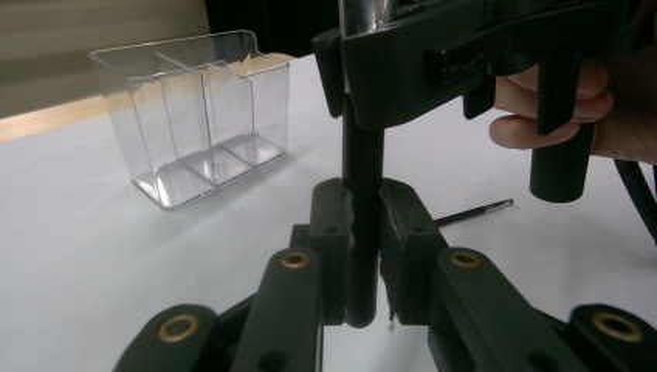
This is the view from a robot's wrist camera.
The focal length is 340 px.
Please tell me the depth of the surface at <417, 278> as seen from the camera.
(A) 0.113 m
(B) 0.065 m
B
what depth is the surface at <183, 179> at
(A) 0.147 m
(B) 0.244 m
B
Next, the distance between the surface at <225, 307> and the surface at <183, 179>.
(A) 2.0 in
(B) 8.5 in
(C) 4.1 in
C
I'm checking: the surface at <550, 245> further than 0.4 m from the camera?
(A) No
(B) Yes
A
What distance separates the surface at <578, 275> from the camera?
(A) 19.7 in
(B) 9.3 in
B
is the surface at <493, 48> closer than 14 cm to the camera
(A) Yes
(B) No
A
